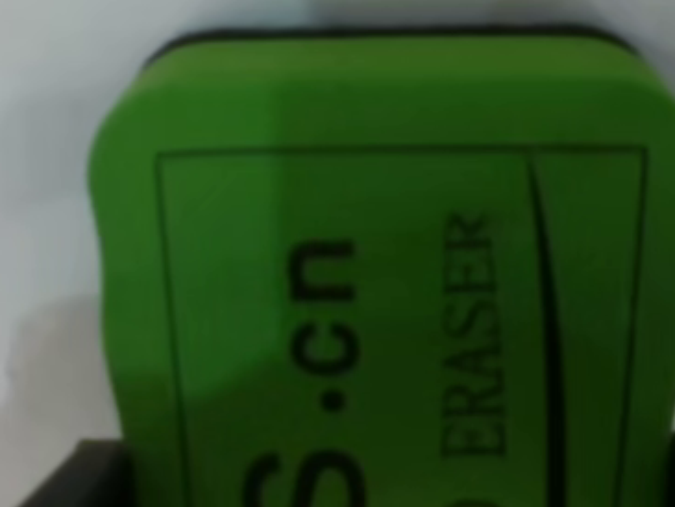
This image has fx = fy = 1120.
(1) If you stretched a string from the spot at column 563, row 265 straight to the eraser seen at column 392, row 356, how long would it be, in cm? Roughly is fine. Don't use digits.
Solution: two centimetres
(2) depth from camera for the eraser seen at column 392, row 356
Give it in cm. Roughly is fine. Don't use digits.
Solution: eleven centimetres
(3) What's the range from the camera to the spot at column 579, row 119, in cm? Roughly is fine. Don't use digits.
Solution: ten centimetres
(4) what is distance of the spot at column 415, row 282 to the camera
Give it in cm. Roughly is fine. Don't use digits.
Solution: ten centimetres
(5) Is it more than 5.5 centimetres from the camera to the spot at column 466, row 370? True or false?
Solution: true
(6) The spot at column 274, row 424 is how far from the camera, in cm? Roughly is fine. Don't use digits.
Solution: eleven centimetres
